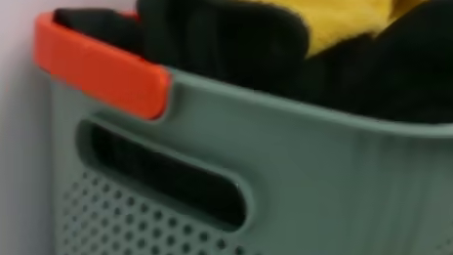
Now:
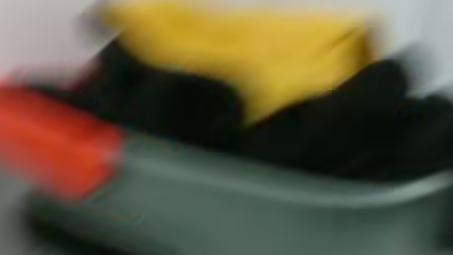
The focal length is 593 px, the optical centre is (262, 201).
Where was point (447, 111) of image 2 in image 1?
out of view
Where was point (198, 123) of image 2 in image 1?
[257, 54]
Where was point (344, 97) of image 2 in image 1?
[404, 32]
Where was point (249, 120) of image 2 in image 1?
[308, 53]
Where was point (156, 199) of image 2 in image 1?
[219, 127]
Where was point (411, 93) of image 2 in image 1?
out of view
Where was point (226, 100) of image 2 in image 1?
[287, 31]
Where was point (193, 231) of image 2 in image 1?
[254, 158]
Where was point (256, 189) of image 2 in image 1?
[319, 119]
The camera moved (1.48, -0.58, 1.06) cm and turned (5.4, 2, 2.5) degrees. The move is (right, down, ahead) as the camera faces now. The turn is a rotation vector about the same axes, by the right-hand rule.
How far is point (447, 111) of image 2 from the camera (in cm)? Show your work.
In image 1: out of view, so can't triangulate
Depth ≈ 42.5 cm
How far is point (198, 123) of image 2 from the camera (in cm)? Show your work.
In image 1: (257, 54)
Lens distortion: small
Without the rotation = (257, 54) rotated by (-5.4, -2, -2.5) degrees = (231, 113)
Shift in x = 231 − 198 = 33 px
Pixels from centre = 231 − 262 = -31 px
Depth = (focal length × move right − pixels from centre × move ahead) / shift = (593 × 1.48 − (-31) × 1.06) / 33 = (877.64 − (-32.86)) / 33 = 910.5 / 33 = 27.6 cm
